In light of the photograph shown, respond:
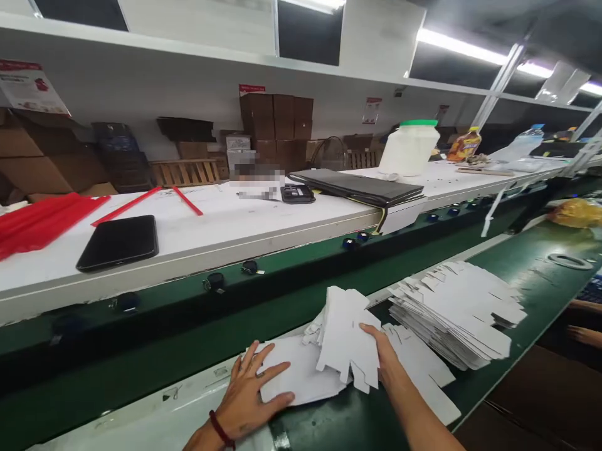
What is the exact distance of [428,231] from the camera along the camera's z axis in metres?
1.185

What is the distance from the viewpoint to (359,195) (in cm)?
41.8

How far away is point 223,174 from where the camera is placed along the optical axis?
10.796 feet

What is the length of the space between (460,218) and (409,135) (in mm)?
1093

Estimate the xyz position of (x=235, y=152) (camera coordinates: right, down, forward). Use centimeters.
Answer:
(-107.5, -157.1, 315.1)

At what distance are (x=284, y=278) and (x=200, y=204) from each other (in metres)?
0.515

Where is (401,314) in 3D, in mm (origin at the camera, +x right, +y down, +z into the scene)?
(300, 354, 613)

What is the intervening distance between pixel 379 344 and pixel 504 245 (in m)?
1.160

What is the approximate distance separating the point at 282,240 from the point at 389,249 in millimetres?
515

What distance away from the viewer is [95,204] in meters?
0.408

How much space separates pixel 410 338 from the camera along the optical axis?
1.808 feet

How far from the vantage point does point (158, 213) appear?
36.5cm

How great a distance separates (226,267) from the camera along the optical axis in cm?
76.8

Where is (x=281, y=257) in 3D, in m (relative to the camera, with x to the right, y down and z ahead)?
(-0.091, 0.188, 0.875)

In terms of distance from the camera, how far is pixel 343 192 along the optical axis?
0.449 meters

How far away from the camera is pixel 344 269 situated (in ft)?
2.758
